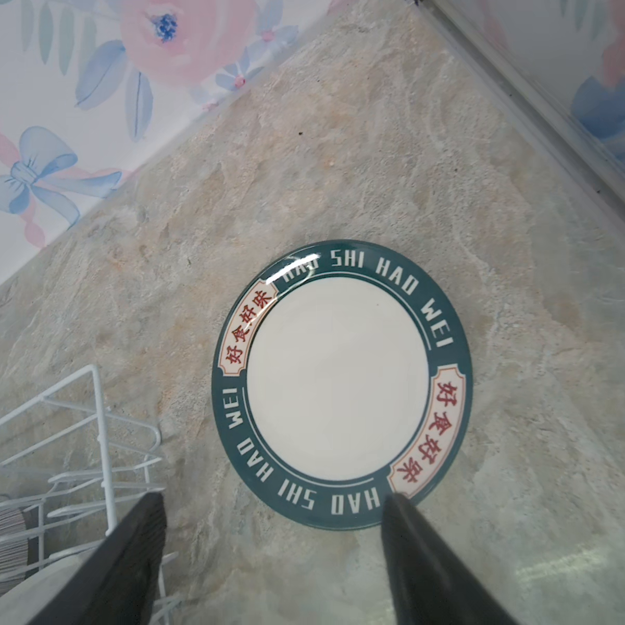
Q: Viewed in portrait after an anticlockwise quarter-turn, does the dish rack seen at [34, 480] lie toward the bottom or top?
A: Bottom.
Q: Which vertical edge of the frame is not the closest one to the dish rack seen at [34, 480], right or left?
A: Right.
